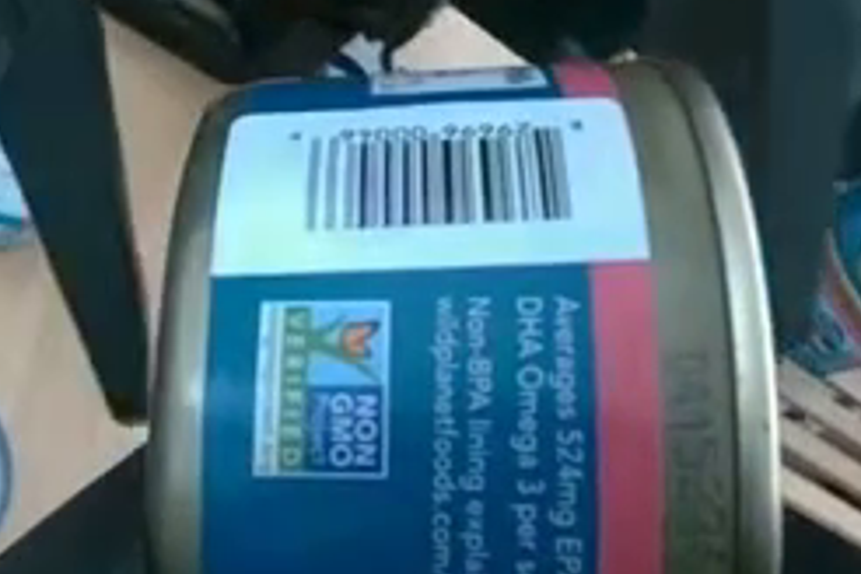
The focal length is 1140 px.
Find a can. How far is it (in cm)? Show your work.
Location: (460, 453)
Edge pixels: (148, 491), (771, 491)
Apparent size = 771 - 148 = 623 px
Actual size ~ 4.3 cm
Distance from the camera = focal length * actual size / apparent size = 1140 * 4.3 / 623 = 7.9 cm
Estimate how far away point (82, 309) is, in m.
0.117
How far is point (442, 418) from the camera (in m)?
0.078
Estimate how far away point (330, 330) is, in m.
0.082
